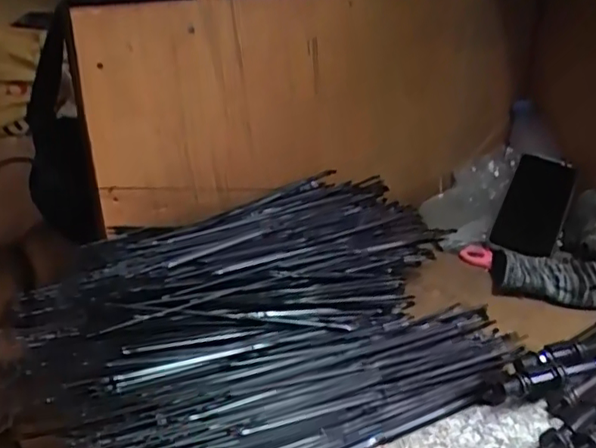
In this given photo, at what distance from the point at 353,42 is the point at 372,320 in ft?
0.978

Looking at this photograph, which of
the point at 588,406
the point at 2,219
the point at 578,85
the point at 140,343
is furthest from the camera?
the point at 2,219

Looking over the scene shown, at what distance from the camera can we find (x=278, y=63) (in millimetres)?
627

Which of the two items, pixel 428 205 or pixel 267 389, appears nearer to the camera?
pixel 267 389

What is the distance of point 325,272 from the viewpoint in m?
0.572

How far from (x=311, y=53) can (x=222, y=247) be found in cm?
23.0

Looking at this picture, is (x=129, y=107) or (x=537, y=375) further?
(x=129, y=107)

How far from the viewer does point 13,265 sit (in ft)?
3.180

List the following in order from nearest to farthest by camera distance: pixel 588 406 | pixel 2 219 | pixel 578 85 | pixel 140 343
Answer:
1. pixel 588 406
2. pixel 140 343
3. pixel 578 85
4. pixel 2 219

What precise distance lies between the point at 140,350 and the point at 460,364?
26.3 centimetres

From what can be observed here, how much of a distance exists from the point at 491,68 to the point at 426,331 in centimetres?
42.1

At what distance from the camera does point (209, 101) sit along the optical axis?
2.080ft

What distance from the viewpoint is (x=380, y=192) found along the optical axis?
683 millimetres

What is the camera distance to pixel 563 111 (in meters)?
0.759

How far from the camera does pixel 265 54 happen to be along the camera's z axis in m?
0.608

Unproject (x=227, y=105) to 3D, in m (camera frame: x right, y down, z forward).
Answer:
(-0.077, -0.129, 0.648)

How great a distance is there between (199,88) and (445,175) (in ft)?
1.259

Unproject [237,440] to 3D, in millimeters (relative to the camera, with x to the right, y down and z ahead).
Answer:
(-42, 149, 408)

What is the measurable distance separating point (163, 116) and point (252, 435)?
0.358 metres

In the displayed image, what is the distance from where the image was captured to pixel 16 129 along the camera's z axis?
41.27 inches

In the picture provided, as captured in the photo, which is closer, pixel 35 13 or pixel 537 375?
pixel 537 375

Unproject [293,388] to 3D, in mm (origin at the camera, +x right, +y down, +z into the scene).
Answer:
(-3, 125, 453)

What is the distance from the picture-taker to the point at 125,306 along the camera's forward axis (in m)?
0.510
